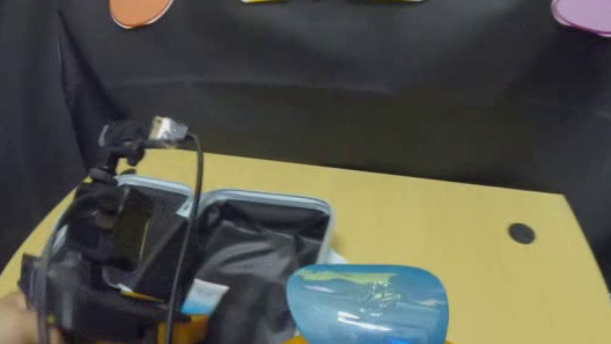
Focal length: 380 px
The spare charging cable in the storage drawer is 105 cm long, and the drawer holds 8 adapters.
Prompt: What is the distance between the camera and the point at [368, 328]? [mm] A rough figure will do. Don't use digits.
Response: ninety-three millimetres

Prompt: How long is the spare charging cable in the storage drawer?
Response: 105 cm

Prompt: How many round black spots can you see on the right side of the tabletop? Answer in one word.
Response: One

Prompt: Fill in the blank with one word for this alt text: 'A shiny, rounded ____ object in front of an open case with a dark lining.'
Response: Blue

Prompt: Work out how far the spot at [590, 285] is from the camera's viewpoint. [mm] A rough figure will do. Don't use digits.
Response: four hundred forty-eight millimetres

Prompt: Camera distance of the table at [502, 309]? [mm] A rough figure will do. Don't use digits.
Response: four hundred forty-three millimetres

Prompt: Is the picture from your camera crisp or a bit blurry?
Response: A bit blurry

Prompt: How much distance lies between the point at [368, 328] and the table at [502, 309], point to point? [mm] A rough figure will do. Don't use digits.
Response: four hundred sixty-three millimetres

